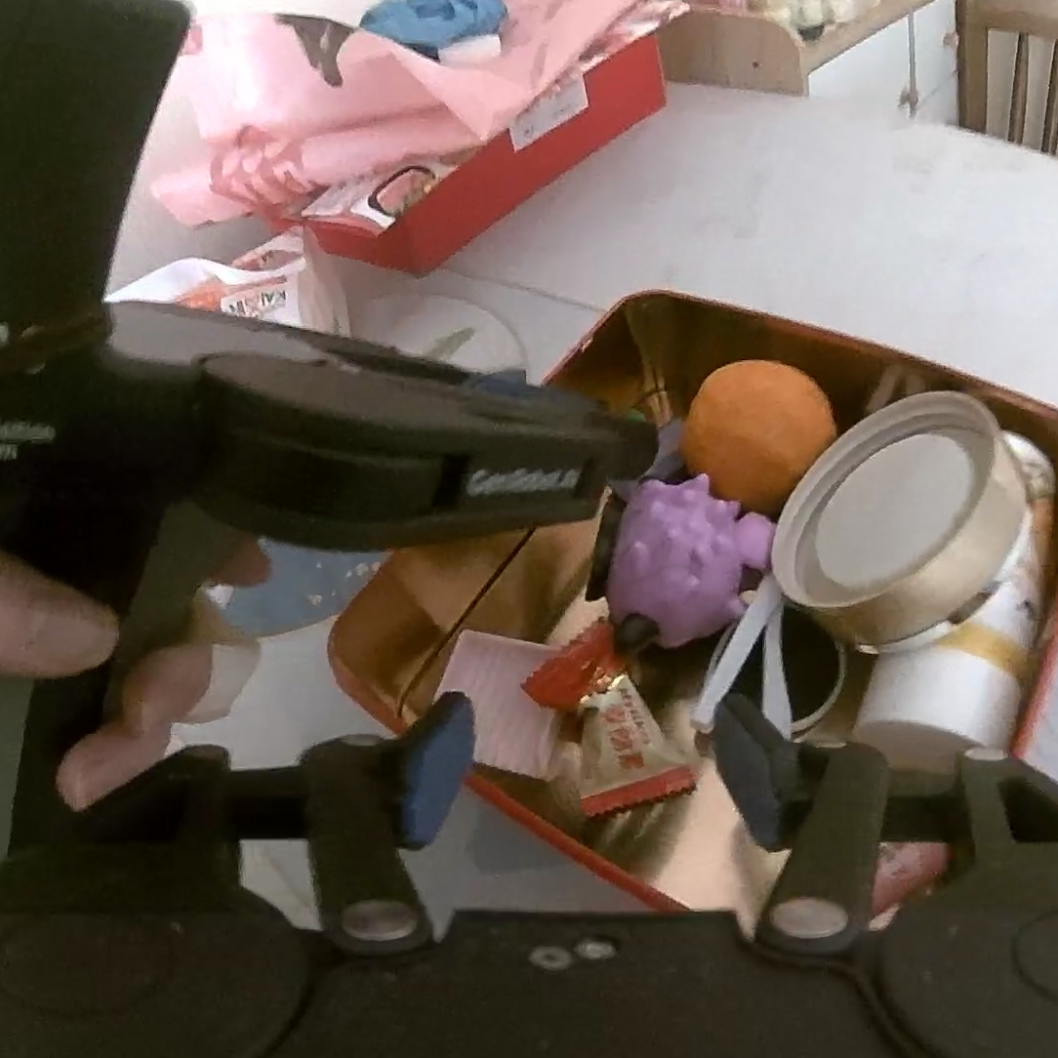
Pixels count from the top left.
<question>Give your best guess for how wide the purple knobbly toy is. Answer in inches. Answer in a sentence.</question>
<answer>It's about 1.6 inches across.</answer>
<question>Tell me the distance from the viewpoint to the red candy wrapper seen at 630,767. Answer in inches. Answer in a sentence.</question>
<answer>It's 8.1 inches away.</answer>
<question>From where this photo was taken, how far away is the purple knobbly toy, in inches? Tell me briefly.</question>
<answer>Maybe 8.2 inches.</answer>
